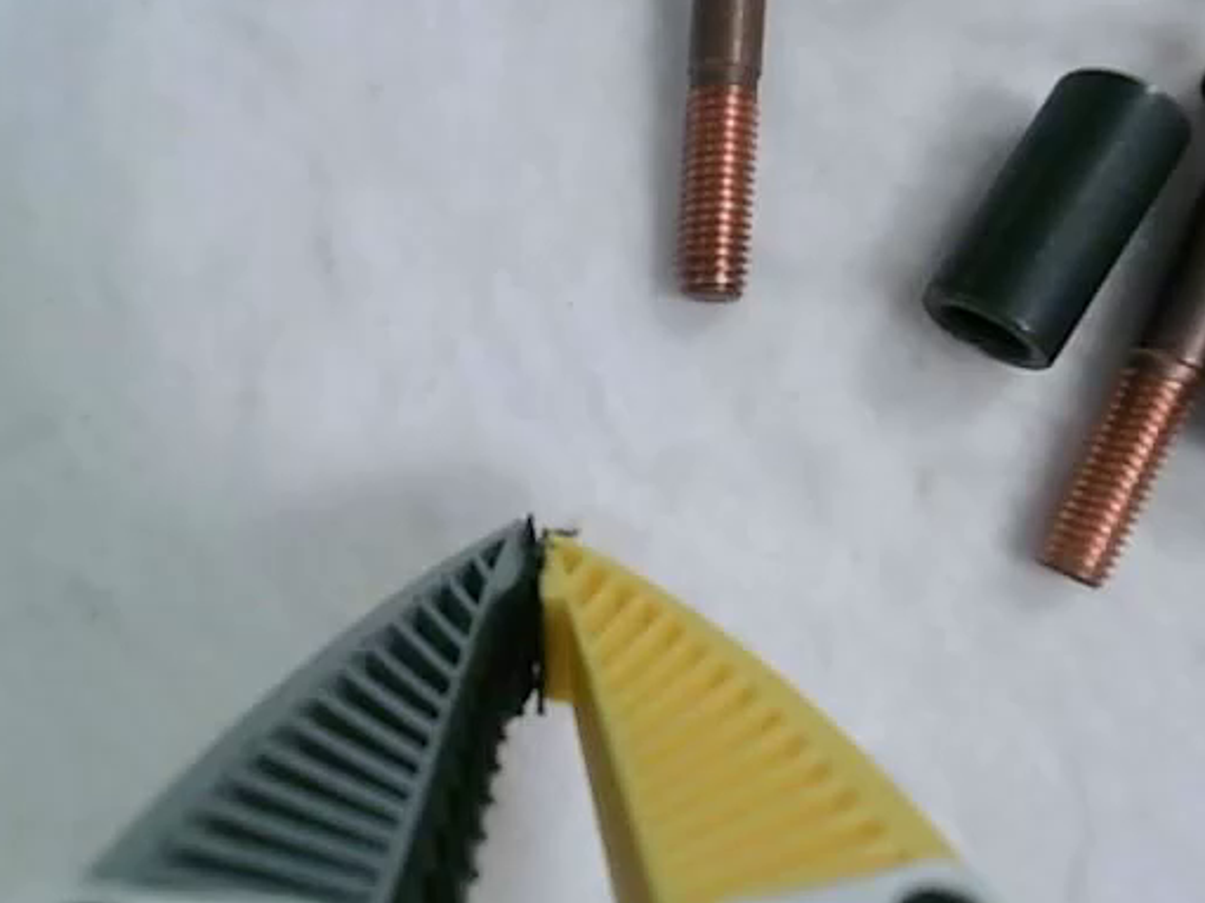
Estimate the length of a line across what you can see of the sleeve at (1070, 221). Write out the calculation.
Physical size ≈ 1.8 cm
Endpoints: (998, 176), (1122, 254)
Size in the image = √((1122 − 998)² + (254 − 176)²) = 146 px
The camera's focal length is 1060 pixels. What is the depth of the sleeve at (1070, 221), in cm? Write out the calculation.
Distance = focal length × physical size / size in the image = 1060 × 1.8 / 146 = 13.1 cm
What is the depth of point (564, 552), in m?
0.120
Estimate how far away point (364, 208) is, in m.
0.149
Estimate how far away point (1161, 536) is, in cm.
13.8
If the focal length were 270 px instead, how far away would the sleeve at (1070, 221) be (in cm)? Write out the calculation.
Distance = focal length × physical size / size in the image = 270 × 1.8 / 146 = 3.3 cm
